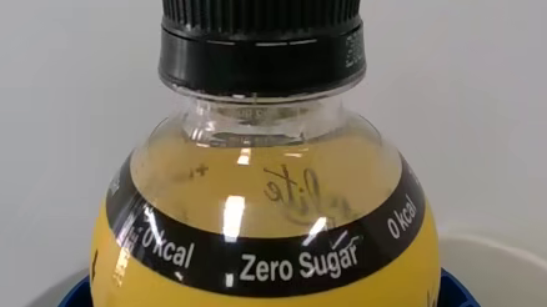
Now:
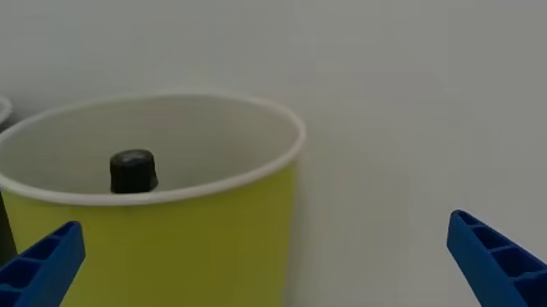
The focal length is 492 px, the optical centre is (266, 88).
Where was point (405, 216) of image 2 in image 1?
out of view
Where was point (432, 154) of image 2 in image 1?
out of view
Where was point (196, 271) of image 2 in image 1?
out of view
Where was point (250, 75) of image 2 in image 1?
[497, 213]
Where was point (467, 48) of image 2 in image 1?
out of view
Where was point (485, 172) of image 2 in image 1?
out of view
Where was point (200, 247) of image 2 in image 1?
out of view
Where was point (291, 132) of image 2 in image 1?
out of view
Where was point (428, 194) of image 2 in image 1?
out of view
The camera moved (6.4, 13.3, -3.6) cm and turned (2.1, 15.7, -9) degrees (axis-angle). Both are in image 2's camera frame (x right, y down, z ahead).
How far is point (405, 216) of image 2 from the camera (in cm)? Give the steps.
Same point in image 1: out of view, so can't triangulate
Depth ≈ 44.1 cm
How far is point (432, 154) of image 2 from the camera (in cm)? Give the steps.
Same point in image 1: out of view, so can't triangulate
Depth ≈ 42.1 cm
